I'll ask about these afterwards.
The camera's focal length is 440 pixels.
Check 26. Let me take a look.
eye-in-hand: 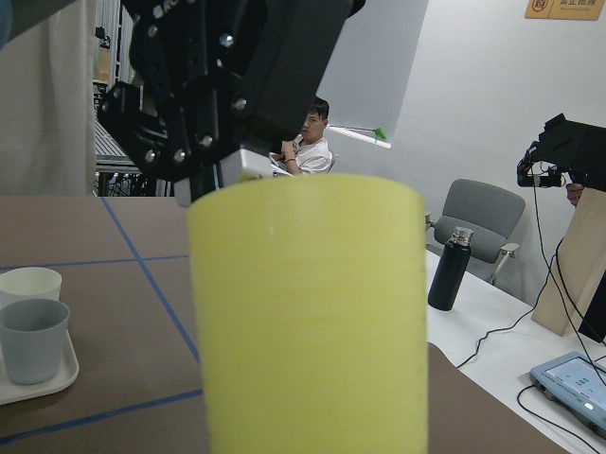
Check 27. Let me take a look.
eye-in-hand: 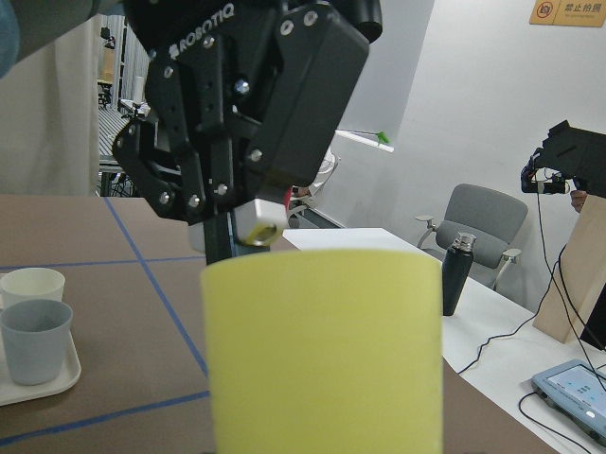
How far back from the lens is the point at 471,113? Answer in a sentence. That's 2857 mm.
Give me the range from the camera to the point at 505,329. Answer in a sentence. The depth is 1191 mm.
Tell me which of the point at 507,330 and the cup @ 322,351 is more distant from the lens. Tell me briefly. Probably the point at 507,330.
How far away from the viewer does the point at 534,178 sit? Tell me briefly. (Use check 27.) Roughly 1294 mm.
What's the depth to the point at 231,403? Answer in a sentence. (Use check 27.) I'd estimate 119 mm.
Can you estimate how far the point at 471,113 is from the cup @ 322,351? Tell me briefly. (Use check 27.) Somewhere around 3054 mm.
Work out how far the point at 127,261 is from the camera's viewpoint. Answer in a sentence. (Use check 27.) I'd estimate 882 mm.
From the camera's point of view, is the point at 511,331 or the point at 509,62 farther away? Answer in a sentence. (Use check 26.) The farther one is the point at 509,62.
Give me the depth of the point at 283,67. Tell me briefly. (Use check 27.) About 163 mm from the camera.
